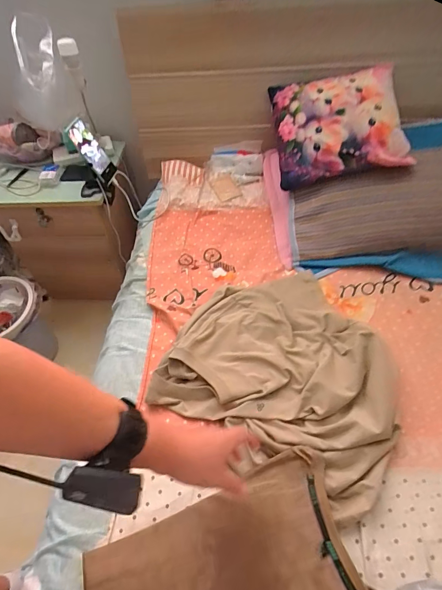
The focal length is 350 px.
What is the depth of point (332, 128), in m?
0.894
